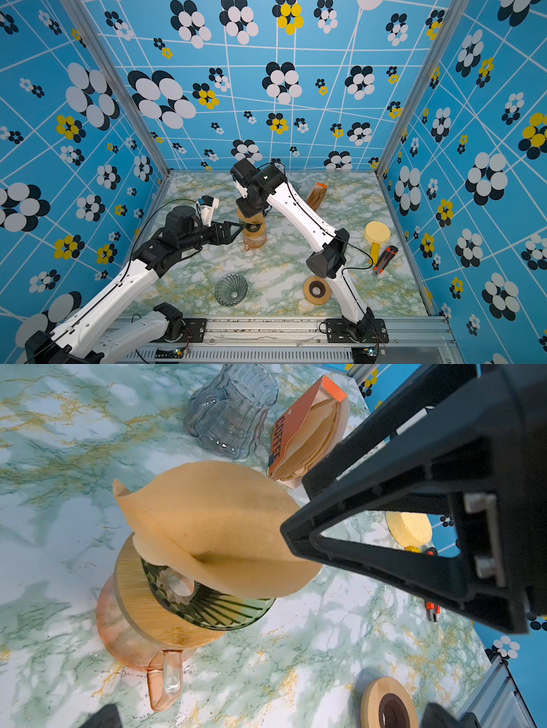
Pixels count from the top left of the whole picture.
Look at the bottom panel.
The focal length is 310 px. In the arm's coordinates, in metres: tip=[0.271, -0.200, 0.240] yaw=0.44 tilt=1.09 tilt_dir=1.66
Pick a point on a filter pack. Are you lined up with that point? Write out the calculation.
Filter pack: at (306, 432)
Spot straight below the gripper: (117, 727)
Offset right in the image ≈ 0.156 m
Offset up in the image ≈ 0.341 m
Image right, in the arm's axes = (cos(yaw), sin(yaw)) = (cos(0.44), sin(0.44)) = (0.905, 0.426)
Image up, in the arm's axes = (-sin(yaw), cos(yaw)) = (-0.426, 0.905)
Move = offset right * image right + offset up * image up = 0.156 * (0.905, 0.426) + 0.341 * (-0.426, 0.905) = (-0.004, 0.375) m
Target = tip + move = (0.271, -0.200) + (-0.004, 0.375) = (0.267, 0.175) m
Length of the move = sqrt((-0.004)^2 + 0.375^2) = 0.375 m
Lined up (within 0.02 m)? 0.375 >= 0.02, so no
